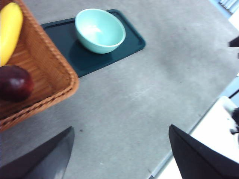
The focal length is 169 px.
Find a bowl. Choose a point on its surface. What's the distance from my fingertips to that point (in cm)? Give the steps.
Where the fingertips would meet: at (123, 130), depth ≈ 12.3 cm
Bowl: at (100, 30), depth ≈ 46.6 cm
Forward = object depth - fingertip depth = 46.6 - 12.3 = 34.3 cm
Right of the fingertips ≈ -6.2 cm
Down from the fingertips ≈ -19.2 cm
Total distance = sqrt(forward^2 + right^2 + down^2) = sqrt(34.3^2 + (-6.2)^2 + (-19.2)^2) = 39.8 cm
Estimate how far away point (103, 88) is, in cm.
39.5
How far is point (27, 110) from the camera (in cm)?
25.7
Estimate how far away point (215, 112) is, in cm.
49.5
